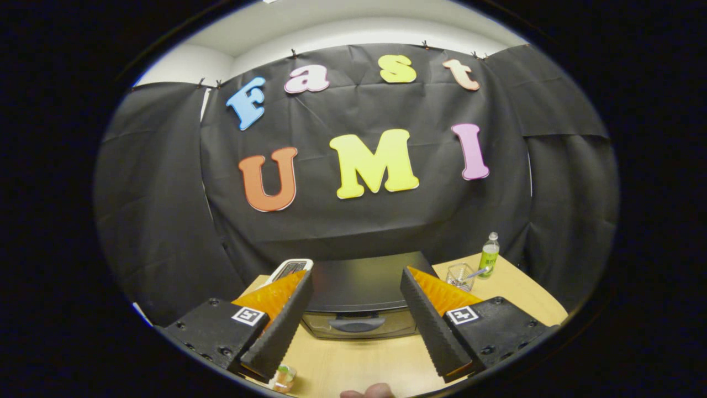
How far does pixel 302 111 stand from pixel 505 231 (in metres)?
1.283

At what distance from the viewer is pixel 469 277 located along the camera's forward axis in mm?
428

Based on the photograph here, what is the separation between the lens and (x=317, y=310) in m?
0.277

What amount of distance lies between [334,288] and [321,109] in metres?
0.797

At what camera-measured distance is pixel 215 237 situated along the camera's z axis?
66.9 centimetres

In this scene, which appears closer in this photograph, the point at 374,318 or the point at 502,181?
the point at 374,318

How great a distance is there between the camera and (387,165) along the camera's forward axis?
71.5cm

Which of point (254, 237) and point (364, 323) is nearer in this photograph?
point (364, 323)

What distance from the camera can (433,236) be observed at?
2.390 ft

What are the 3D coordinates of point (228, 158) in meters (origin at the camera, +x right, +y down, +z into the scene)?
(-0.668, -0.250, 0.704)

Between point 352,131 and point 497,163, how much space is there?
2.525ft

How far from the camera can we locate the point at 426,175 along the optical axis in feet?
2.341

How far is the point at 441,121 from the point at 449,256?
74.1cm

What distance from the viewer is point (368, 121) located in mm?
708

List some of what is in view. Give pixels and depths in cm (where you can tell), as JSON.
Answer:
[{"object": "green bottle", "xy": [489, 255], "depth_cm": 43.3}, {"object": "glass door", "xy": [331, 329]}, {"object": "toaster oven", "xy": [359, 284], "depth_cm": 36.1}, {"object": "dark handle", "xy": [356, 323], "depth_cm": 24.9}, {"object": "clear cup", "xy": [460, 276]}, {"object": "wooden table", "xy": [519, 287]}]

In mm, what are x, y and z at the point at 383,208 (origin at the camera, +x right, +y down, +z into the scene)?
(99, 31, 721)

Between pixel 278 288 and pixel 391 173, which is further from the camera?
pixel 391 173

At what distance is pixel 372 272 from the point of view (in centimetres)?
41.0
